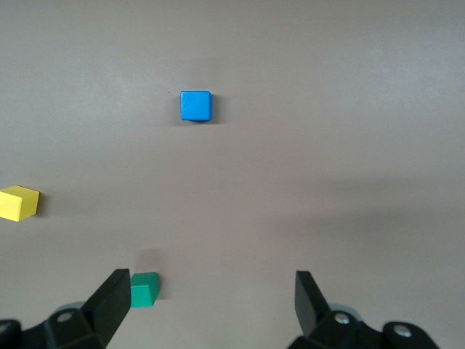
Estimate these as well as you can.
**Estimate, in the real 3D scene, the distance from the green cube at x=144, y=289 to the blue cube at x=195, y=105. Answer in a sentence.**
I get 366 mm.

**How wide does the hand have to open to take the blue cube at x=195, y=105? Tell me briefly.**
Around 54 mm across.

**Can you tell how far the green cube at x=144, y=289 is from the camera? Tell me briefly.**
547 mm or so.

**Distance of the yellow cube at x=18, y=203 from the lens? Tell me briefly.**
About 516 mm.

